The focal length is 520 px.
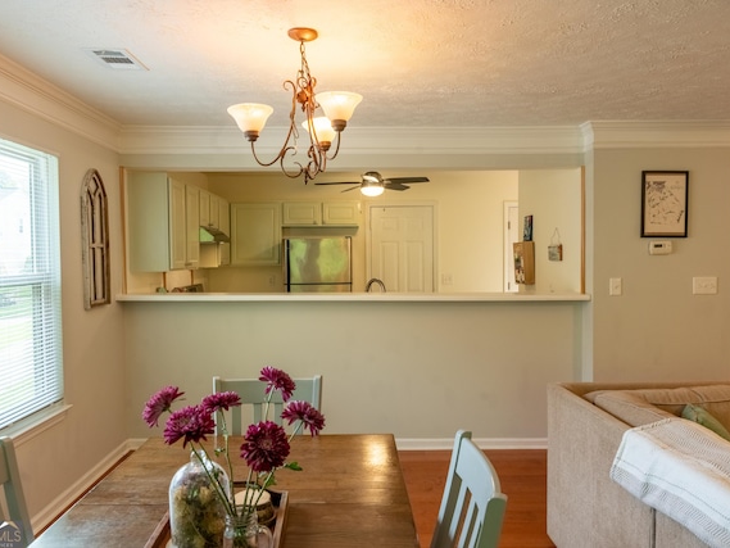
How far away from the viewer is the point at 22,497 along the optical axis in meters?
1.39

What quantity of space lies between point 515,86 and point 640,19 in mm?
803

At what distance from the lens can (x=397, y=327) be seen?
3.72m

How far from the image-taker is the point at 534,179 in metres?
4.38

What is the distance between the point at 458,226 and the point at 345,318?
287 centimetres

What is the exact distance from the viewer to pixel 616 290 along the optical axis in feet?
11.7

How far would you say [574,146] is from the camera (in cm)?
364

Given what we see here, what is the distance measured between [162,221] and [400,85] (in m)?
2.03

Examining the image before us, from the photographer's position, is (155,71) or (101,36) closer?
(101,36)

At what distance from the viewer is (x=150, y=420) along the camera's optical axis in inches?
46.3

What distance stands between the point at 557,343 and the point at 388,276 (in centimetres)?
270

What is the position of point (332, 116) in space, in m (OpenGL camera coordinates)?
(-0.12, 0.57, -1.86)

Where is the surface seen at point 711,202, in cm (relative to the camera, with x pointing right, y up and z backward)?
(234, 49, -356)

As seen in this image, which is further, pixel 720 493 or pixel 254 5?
pixel 254 5

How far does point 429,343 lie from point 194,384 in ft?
5.61

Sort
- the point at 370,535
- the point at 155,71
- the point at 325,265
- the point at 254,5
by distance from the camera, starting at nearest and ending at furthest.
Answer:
1. the point at 370,535
2. the point at 254,5
3. the point at 155,71
4. the point at 325,265

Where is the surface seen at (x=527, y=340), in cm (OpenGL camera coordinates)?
(117, -48, -375)

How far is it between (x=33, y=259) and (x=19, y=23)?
120 centimetres

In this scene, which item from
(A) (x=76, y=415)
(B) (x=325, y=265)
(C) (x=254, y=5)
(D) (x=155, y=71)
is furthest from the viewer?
(B) (x=325, y=265)

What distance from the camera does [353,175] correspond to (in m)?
6.01

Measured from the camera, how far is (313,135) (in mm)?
2081

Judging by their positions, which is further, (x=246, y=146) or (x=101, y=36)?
(x=246, y=146)

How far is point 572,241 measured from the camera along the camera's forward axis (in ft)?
12.4
